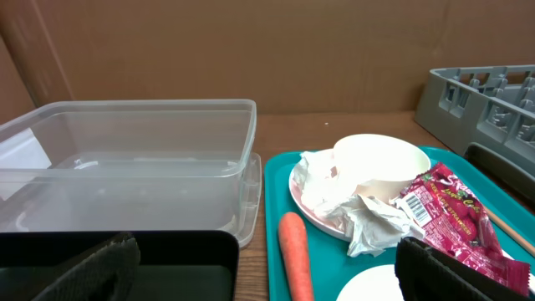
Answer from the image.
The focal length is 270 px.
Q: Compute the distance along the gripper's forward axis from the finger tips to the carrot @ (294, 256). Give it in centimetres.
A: 11.9
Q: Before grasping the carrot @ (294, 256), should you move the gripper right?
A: Yes.
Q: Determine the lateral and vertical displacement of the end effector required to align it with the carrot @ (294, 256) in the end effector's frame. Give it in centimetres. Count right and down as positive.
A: (2.6, 13.3)
